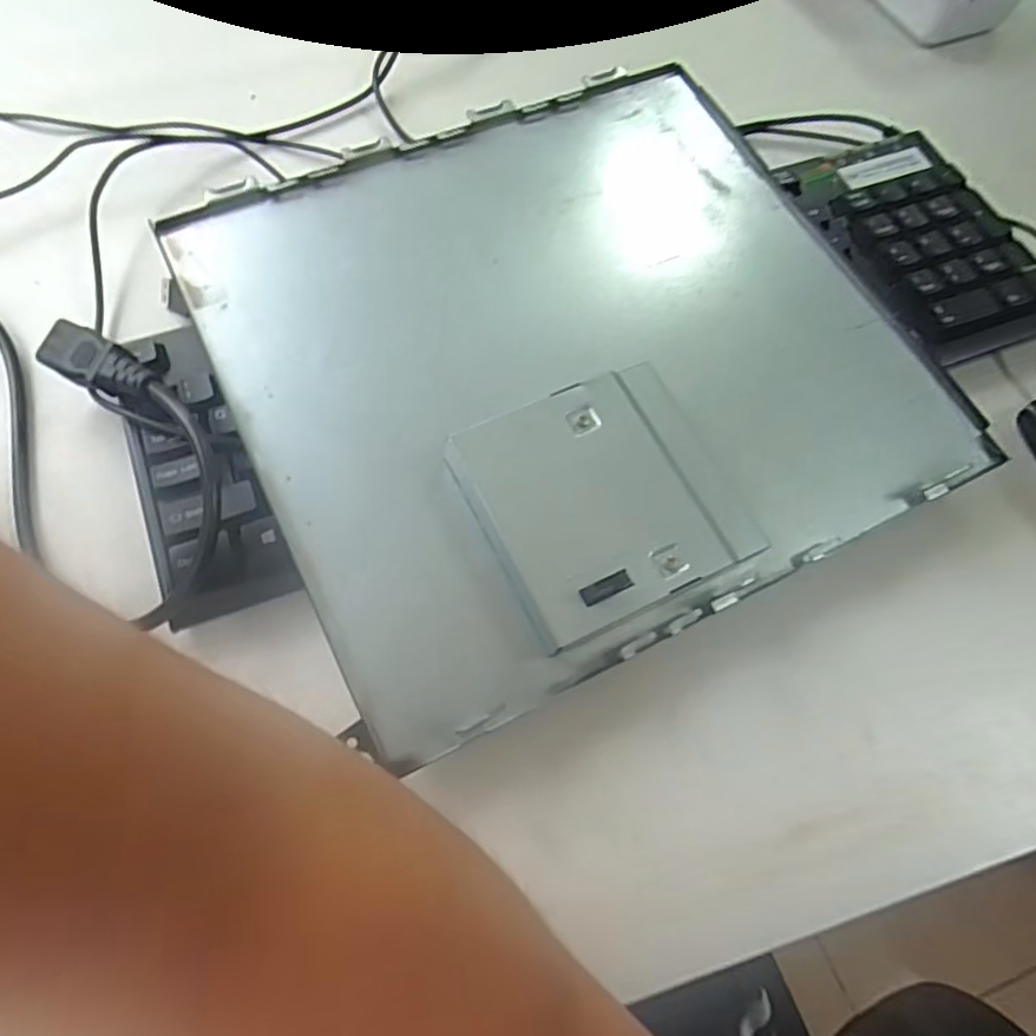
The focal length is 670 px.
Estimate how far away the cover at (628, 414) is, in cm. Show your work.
Opposite edges: (345, 686), (985, 418)
Real span ≈ 30.9 cm
Span in pixels = √((985 − 345)² + (686 − 418)²) = 694 px
Distance = focal length × real span ÷ span in pixels = 670 × 30.9 ÷ 694 = 29.8 cm
